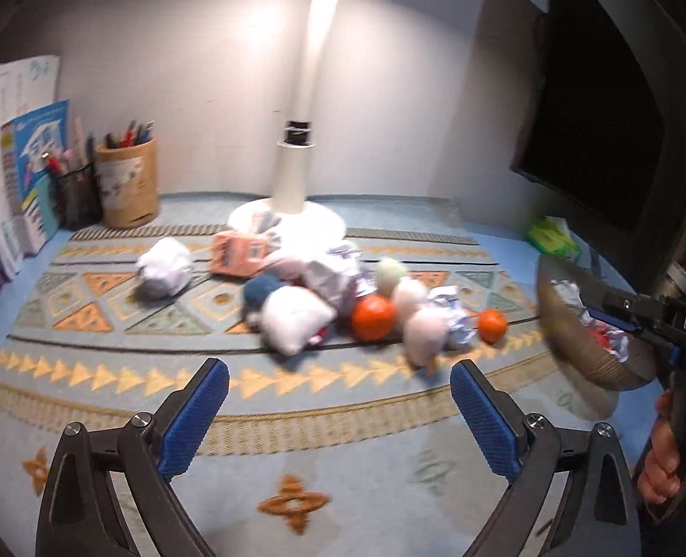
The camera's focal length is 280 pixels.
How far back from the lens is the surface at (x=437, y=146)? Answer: About 0.456 meters
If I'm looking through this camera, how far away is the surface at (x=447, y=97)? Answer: About 0.396 meters
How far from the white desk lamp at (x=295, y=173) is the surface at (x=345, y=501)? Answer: About 0.364 meters
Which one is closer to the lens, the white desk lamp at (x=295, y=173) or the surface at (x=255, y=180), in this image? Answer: The white desk lamp at (x=295, y=173)
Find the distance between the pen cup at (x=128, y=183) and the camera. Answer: About 0.278 meters
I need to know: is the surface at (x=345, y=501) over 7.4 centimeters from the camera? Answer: Yes
